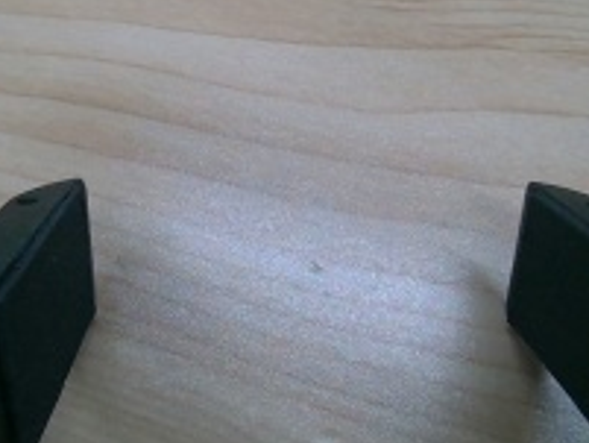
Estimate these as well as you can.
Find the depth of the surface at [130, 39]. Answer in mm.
Estimated at 128 millimeters.

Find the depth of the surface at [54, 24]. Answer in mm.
Estimated at 128 millimeters.

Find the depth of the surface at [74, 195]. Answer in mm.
Estimated at 84 millimeters.

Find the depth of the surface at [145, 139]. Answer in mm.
Estimated at 117 millimeters.

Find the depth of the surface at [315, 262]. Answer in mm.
Estimated at 109 millimeters.

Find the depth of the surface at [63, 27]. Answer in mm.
Estimated at 128 millimeters.

